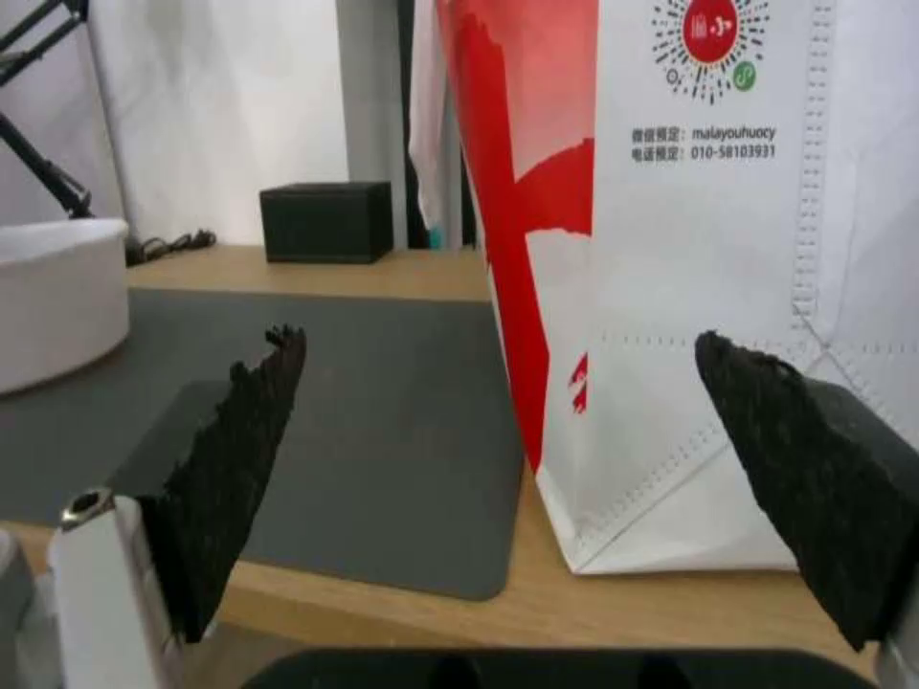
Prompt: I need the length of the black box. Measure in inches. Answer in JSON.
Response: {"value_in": 8.7}

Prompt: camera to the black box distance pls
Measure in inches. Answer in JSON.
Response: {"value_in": 31.3}

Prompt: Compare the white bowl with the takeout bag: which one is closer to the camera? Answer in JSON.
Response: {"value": "takeout bag"}

